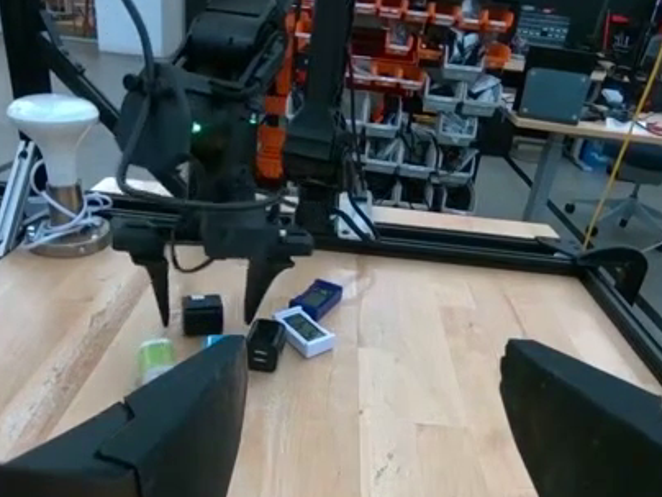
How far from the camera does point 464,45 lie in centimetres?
211.0

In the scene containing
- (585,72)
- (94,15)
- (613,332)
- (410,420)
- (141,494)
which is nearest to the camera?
(141,494)

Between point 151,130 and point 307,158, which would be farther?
point 307,158

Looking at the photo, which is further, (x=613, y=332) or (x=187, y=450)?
(x=613, y=332)

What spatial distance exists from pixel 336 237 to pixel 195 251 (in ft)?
0.62

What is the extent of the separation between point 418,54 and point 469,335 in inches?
72.38

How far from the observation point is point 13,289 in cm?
55.5

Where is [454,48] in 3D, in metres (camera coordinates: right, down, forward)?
(0.485, -0.784, 2.114)

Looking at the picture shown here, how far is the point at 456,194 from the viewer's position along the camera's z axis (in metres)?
2.44

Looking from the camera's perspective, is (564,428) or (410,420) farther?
(410,420)

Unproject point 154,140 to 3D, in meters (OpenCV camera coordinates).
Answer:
(-0.128, -0.078, 0.383)

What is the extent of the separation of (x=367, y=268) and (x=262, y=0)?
350 mm

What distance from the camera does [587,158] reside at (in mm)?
3783

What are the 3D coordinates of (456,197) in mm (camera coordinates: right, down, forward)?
(572, -231, 2448)

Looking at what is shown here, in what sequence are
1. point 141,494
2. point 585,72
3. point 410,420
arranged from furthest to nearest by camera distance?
point 585,72, point 410,420, point 141,494

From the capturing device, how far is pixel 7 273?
0.58 m

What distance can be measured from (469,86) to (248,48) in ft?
6.33

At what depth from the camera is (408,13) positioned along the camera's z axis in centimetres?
209.8

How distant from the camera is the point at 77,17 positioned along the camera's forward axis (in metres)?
4.96

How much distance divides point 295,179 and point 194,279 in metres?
0.19

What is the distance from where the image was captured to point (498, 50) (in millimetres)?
2176

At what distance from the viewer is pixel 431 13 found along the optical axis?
6.853 feet

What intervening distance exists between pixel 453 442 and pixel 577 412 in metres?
0.38
